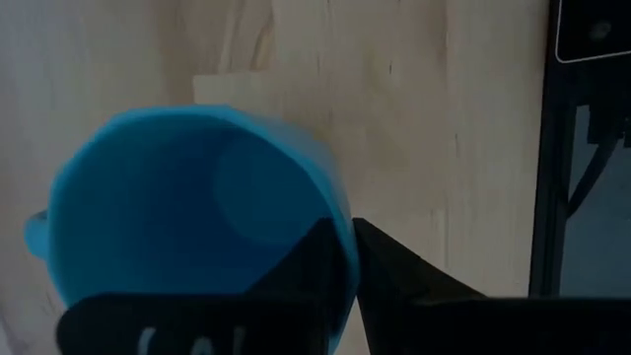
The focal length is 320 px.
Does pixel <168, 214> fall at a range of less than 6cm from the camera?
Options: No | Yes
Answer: No
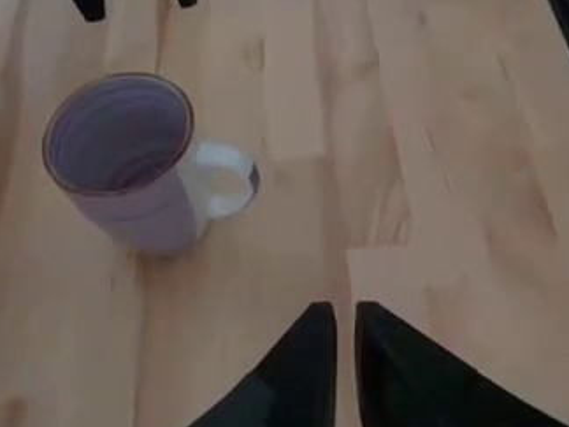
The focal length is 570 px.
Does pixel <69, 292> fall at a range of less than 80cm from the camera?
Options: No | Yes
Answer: Yes
